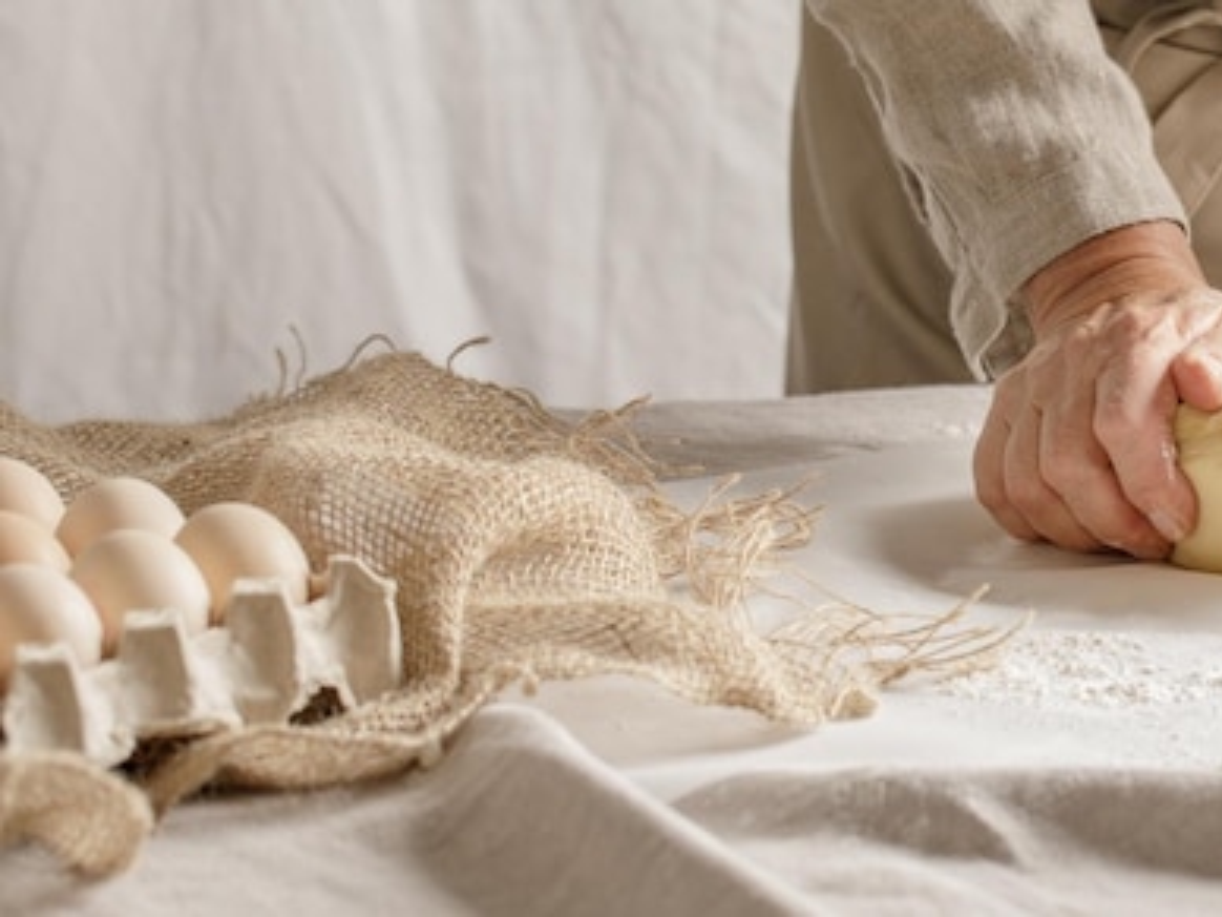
Q: Width across the brown eggshell at pixel (140, 581), please. Use cm.
A: 4 centimeters
Q: Give me the range from the camera to the brown eggshell at pixel (140, 581). Use cm.
A: 129 centimeters
